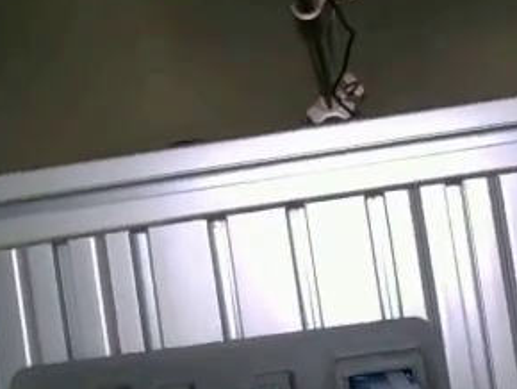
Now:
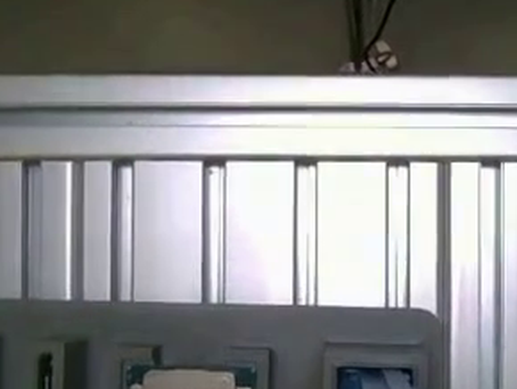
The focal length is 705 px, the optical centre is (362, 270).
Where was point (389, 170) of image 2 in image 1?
[367, 201]
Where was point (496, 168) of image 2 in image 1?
[459, 186]
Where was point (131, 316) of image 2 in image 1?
[164, 362]
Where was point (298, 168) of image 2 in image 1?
[289, 212]
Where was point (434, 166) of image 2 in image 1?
[405, 193]
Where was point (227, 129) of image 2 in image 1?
[221, 188]
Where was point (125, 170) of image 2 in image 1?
[141, 237]
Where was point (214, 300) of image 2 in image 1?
[234, 337]
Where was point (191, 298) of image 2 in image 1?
[214, 338]
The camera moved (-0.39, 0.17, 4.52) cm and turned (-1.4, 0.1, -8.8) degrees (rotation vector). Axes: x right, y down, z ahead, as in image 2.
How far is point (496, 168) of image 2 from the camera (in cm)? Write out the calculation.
Same point in image 1: (459, 186)
Lens distortion: small
Corrected for the turn = (459, 186) rotated by (1.4, -0.1, 8.8) degrees = (471, 184)
Disparity in x = 471 − 496 = -25 px
Pixels from centre = 471 − 362 = 109 px
Depth = (focal length × move right − pixels from centre × move ahead) / disparity = (705 × (-0.39) − 109 × 4.52) / (-25) = (-274.95 − 492.68) / (-25) = -767.63 / (-25) = 30.7 cm
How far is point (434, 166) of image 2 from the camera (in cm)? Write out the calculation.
Same point in image 1: (405, 193)
Lens distortion: small
Corrected for the turn = (405, 193) rotated by (1.4, -0.1, 8.8) degrees = (417, 183)
Disparity in x = 417 − 434 = -17 px
Pixels from centre = 417 − 362 = 55 px
Depth = (focal length × move right − pixels from centre × move ahead) / disparity = (705 × (-0.39) − 55 × 4.52) / (-17) = (-274.95 − 248.6) / (-17) = -523.55 / (-17) = 30.8 cm
